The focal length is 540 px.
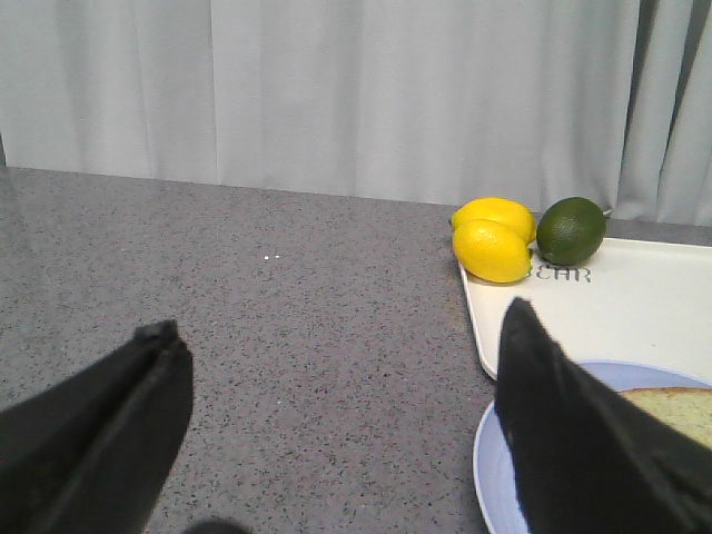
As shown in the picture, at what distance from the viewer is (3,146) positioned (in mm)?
736

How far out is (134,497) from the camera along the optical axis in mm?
84

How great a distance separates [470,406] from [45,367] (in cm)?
32.0

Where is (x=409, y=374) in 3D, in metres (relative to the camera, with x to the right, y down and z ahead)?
(0.042, 0.105, 0.433)

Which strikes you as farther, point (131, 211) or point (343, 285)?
point (131, 211)

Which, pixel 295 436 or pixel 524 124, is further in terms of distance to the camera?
pixel 524 124

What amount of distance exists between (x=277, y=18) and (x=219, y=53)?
0.272 ft

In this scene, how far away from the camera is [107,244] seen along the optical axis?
58.2 centimetres

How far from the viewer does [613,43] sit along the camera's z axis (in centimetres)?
62.4

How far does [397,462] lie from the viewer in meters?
0.358

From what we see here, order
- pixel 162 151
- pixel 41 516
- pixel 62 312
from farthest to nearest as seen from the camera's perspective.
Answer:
pixel 162 151, pixel 62 312, pixel 41 516

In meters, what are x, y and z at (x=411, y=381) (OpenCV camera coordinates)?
(0.042, 0.108, 0.427)

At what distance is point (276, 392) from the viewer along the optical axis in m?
0.407

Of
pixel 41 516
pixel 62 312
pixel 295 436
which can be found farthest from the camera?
pixel 62 312

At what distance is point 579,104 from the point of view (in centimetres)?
66.9

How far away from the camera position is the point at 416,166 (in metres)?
0.719

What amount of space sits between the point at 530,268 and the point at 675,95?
1.017 ft

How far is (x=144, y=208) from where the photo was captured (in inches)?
26.10

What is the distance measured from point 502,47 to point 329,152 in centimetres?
24.4

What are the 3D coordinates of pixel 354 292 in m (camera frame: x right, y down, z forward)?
(-0.003, 0.049, 0.532)

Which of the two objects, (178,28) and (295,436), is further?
(178,28)

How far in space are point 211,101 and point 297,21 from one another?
0.147 metres

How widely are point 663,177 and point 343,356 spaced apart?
510 mm
